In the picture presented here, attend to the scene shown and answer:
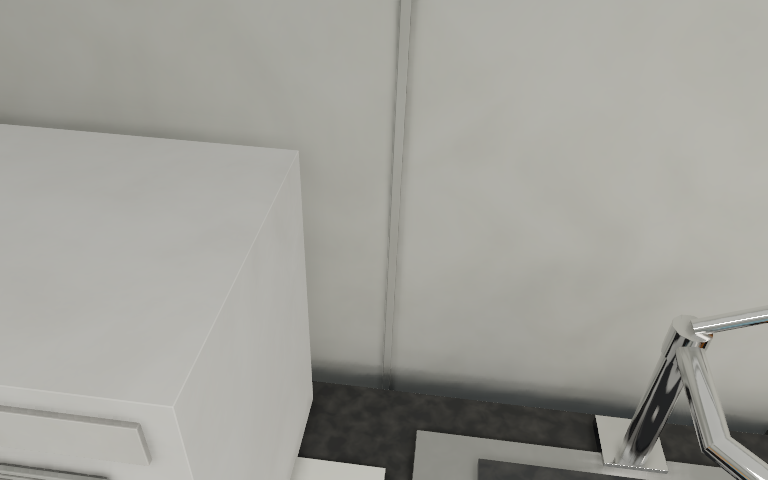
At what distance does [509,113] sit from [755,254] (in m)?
0.791

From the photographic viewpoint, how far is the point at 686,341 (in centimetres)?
127.7

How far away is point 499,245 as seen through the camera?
1724mm

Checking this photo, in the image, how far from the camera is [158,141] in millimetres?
1259

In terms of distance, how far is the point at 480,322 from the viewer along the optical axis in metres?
1.909

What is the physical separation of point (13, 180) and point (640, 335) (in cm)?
169.1

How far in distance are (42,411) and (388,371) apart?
140.5cm

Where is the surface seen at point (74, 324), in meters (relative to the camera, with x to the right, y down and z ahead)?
(-0.425, 0.116, 0.836)

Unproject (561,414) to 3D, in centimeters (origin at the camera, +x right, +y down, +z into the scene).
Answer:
(49.7, 48.9, 170.5)

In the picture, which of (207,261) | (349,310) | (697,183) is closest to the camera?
(207,261)

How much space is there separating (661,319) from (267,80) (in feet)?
4.323

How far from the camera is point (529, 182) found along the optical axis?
1.592 metres

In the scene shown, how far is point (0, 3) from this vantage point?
1.477m

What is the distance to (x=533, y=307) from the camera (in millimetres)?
1846

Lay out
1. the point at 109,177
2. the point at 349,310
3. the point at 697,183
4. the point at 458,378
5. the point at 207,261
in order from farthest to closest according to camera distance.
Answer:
the point at 458,378, the point at 349,310, the point at 697,183, the point at 109,177, the point at 207,261

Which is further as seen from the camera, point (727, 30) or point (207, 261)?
point (727, 30)

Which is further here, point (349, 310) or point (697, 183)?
point (349, 310)

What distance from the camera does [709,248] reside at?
1.645 m

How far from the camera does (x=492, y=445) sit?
5.224 feet

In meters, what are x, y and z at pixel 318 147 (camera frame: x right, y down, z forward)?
(-0.173, -0.244, 1.607)

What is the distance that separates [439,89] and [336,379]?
1.140 meters

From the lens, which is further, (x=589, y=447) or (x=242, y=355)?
(x=589, y=447)

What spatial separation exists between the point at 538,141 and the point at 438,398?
766 mm
